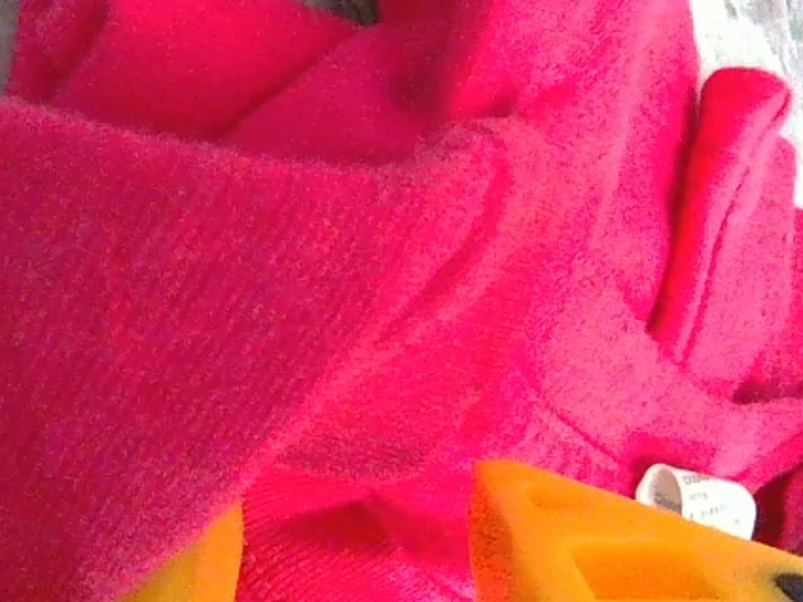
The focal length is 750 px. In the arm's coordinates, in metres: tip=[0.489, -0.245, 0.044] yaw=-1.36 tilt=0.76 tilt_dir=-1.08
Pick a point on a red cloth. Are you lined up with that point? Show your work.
Red cloth: at (281, 254)
Going straight down, the gripper lands at: (343, 498)
Gap right in the image ≈ -0.019 m
Gap up in the image ≈ 0.039 m
Image right, in the arm's axes = (cos(yaw), sin(yaw)) = (cos(-1.36), sin(-1.36)) = (0.209, -0.978)
Image up, in the arm's axes = (-sin(yaw), cos(yaw)) = (0.978, 0.209)
Move = gap right × image right + gap up × image up = -0.019 × (0.209, -0.978) + 0.039 × (0.978, 0.209) = (0.034, 0.027) m
Goal = tip + move = (0.489, -0.245) + (0.034, 0.027) = (0.523, -0.218) m
Length of the move = √(0.034² + 0.027²) = 0.043 m
Lined up (within 0.02 m)? 0.043 ≥ 0.02, so no
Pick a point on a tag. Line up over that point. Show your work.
Tag: at (718, 504)
Going straight down, the gripper lands at: (343, 498)
Gap right in the image ≈ 0.067 m
Gap up in the image ≈ -0.022 m
Image right, in the arm's axes = (cos(yaw), sin(yaw)) = (cos(-1.36), sin(-1.36)) = (0.209, -0.978)
Image up, in the arm's axes = (-sin(yaw), cos(yaw)) = (0.978, 0.209)
Move = gap right × image right + gap up × image up = 0.067 × (0.209, -0.978) + (-0.022) × (0.978, 0.209) = (-0.008, -0.070) m
Goal = tip + move = (0.489, -0.245) + (-0.008, -0.070) = (0.481, -0.315) m
Length of the move = √((-0.008)² + (-0.070)²) = 0.070 m
Lined up before moving (within 0.02 m)? 0.070 ≥ 0.02, so no
